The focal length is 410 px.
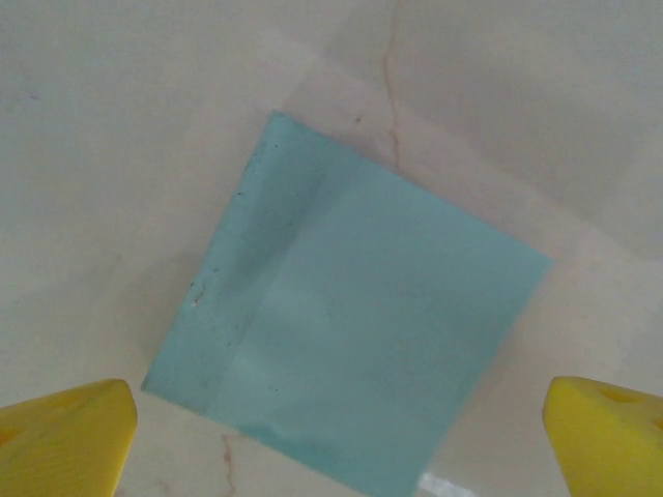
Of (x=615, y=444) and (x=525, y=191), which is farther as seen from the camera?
(x=525, y=191)

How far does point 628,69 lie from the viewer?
100 millimetres

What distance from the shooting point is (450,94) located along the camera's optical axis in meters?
0.100

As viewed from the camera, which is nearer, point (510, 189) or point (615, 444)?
point (615, 444)

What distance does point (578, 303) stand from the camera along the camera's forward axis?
0.363 feet

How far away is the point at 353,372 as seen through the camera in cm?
10.5

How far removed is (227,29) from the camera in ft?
0.314

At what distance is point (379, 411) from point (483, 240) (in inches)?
2.06

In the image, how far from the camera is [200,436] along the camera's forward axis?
4.48 inches

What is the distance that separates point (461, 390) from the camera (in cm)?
11.0

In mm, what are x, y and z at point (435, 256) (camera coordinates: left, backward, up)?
(-26, -102, -3)

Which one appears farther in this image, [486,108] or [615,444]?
[486,108]

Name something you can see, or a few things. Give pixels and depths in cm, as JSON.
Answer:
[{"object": "table", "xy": [124, 155], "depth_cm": 10.0}]

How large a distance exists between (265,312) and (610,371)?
0.323 feet

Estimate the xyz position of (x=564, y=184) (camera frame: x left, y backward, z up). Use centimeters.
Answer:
(-6.0, -10.5, 1.6)

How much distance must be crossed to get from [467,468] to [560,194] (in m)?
0.082

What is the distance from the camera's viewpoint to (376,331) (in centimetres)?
10.4

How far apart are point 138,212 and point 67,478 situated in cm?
5.8
